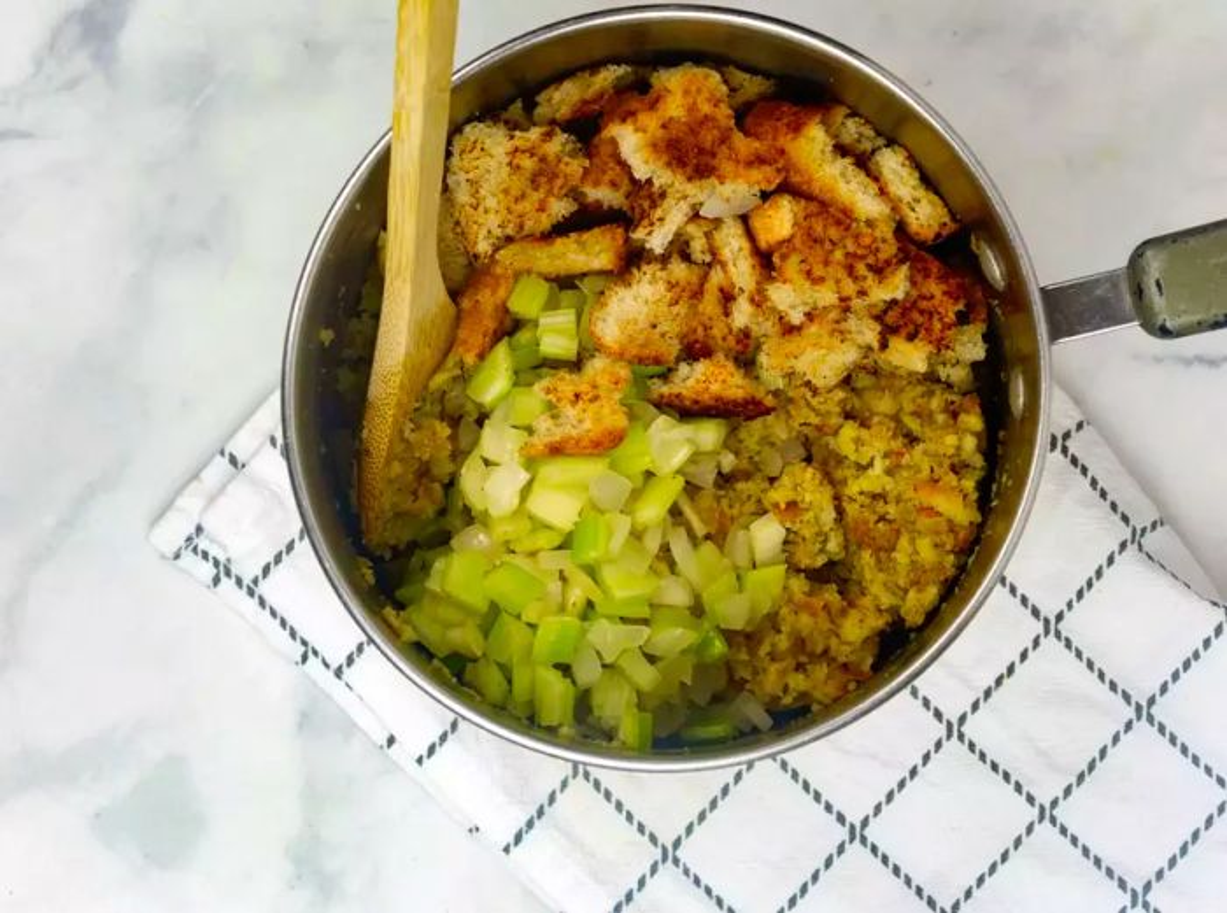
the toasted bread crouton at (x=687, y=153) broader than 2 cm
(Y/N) Y
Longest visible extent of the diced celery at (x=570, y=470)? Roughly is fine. about 2 cm
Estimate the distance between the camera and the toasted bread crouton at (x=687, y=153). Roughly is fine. about 52 cm
